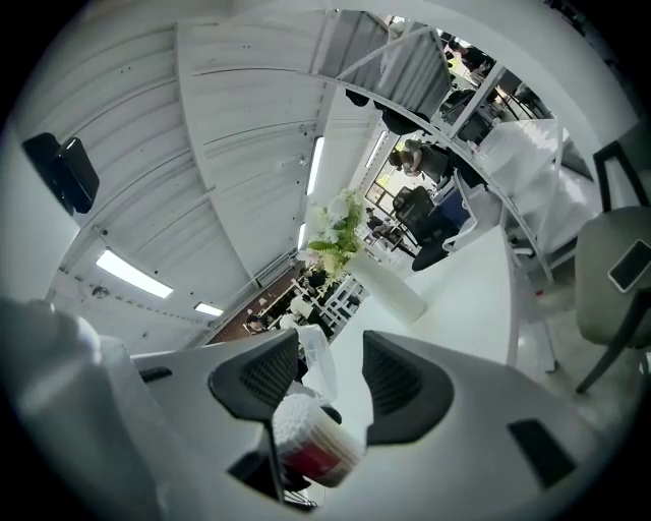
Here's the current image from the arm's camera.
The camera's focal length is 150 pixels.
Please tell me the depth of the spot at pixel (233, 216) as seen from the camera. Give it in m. Its depth is about 2.31 m.
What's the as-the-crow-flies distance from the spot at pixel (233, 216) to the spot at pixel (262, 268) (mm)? They're about 2527 mm apart.
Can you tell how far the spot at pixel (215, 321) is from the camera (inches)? Close to 152 in.
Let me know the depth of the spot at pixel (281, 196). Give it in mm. About 2990 mm.
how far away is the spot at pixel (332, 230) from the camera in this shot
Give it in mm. Roughly 311 mm.
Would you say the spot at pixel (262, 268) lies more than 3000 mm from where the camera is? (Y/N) Y
